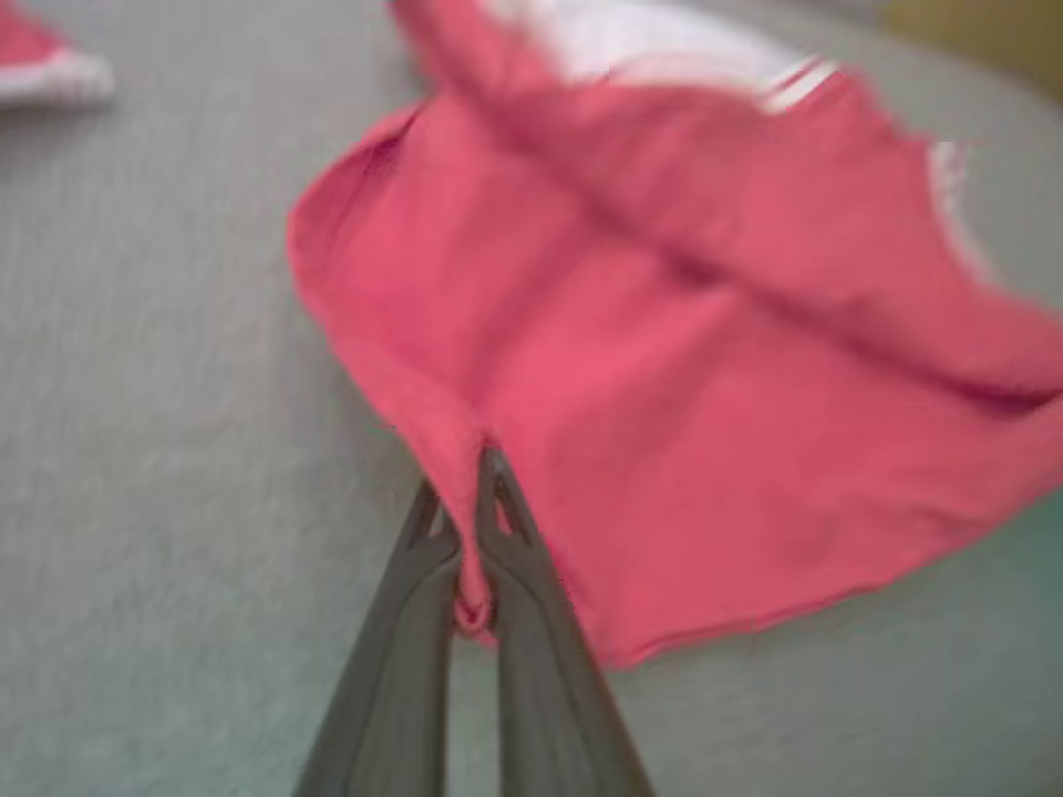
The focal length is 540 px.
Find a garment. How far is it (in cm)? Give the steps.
Location: (641, 275)
Opposite edges: (384, 122), (972, 540)
Apparent size = sqrt((972 - 384)^2 + (540 - 122)^2) = 721 px
Real size ≈ 23.5 cm
Depth = focal length * real size / apparent size = 540 * 23.5 / 721 = 17.6 cm
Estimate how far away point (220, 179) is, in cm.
16.6
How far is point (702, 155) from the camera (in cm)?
18.3
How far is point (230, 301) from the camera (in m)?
0.151
